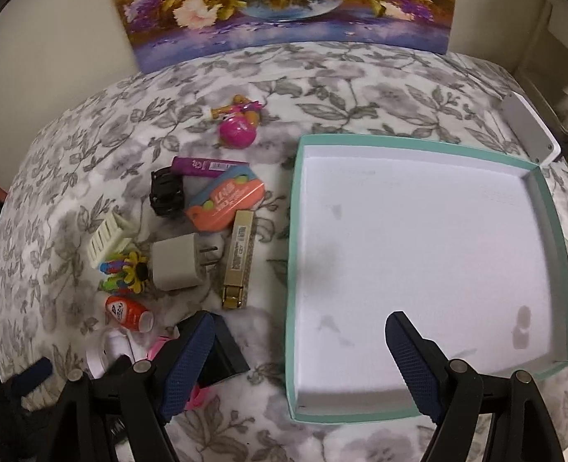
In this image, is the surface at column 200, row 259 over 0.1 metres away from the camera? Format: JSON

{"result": true}

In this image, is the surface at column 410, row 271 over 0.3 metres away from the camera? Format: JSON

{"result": false}

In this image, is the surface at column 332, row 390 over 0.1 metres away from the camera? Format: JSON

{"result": true}

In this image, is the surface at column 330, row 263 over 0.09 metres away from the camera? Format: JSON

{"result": true}

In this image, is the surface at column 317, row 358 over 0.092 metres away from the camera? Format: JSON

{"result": true}

